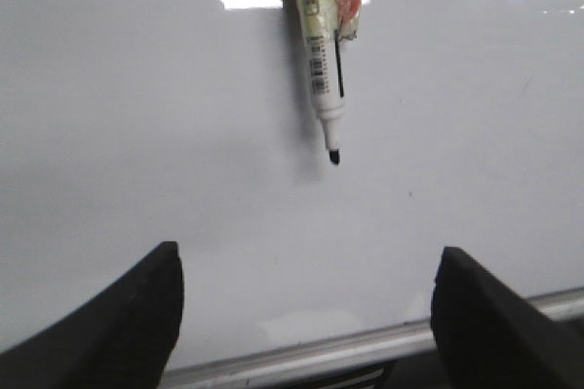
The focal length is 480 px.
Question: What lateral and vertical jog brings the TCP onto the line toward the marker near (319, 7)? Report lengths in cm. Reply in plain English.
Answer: About 0.5 cm to the right and 5.4 cm up.

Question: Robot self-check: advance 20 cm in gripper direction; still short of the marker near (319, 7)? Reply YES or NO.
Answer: NO

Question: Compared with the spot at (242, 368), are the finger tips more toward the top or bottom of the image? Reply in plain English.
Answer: The finger tips are closer to the top edge than the spot at (242, 368).

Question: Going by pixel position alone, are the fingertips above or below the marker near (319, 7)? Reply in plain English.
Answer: In the picture, the fingertips are below the marker near (319, 7).

